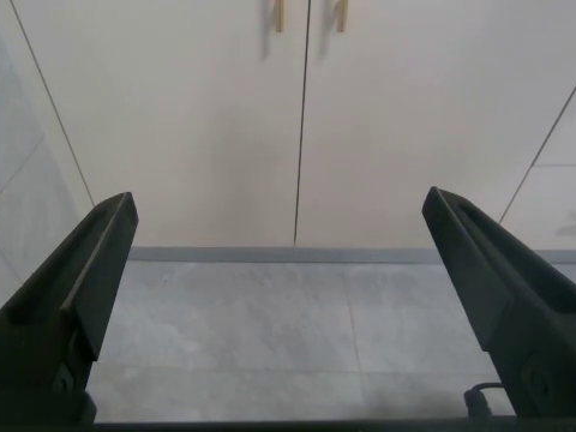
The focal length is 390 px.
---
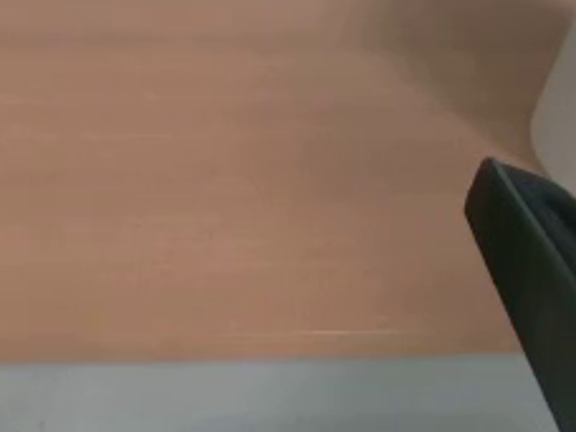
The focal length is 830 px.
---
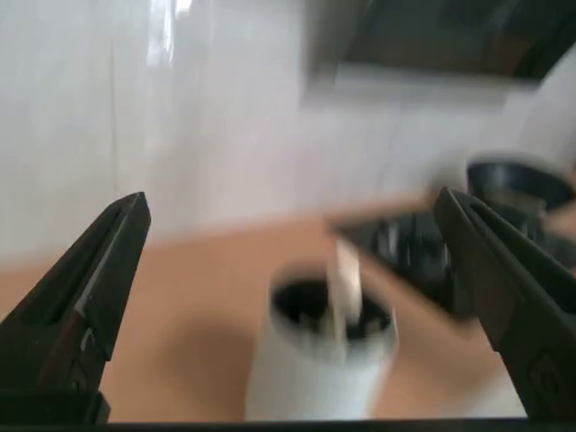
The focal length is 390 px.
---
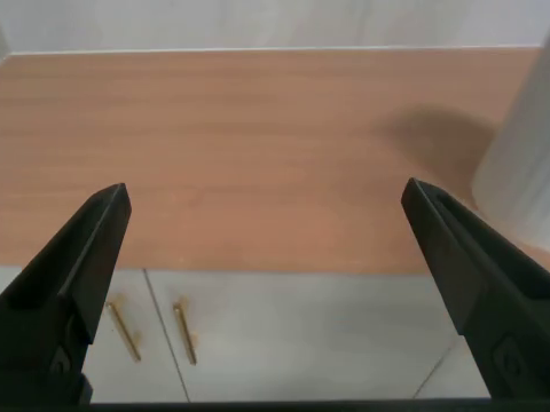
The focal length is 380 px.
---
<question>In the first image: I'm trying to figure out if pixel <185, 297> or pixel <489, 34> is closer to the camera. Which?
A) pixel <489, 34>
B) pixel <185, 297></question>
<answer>A)</answer>
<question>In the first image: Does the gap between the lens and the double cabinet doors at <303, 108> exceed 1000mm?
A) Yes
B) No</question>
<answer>B)</answer>
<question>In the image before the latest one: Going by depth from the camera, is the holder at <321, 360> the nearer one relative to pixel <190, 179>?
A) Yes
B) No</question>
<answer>A)</answer>
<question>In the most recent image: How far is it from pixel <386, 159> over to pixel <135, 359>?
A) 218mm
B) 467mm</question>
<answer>B)</answer>
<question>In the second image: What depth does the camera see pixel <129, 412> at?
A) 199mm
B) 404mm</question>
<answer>B)</answer>
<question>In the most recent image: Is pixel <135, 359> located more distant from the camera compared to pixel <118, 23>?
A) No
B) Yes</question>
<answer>A)</answer>
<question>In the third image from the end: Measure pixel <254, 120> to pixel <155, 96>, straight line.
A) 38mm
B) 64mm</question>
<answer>B)</answer>
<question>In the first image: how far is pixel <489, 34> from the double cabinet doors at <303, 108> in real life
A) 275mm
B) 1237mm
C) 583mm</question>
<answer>A)</answer>
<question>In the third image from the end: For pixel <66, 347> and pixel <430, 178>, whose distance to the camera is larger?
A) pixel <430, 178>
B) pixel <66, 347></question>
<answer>A)</answer>
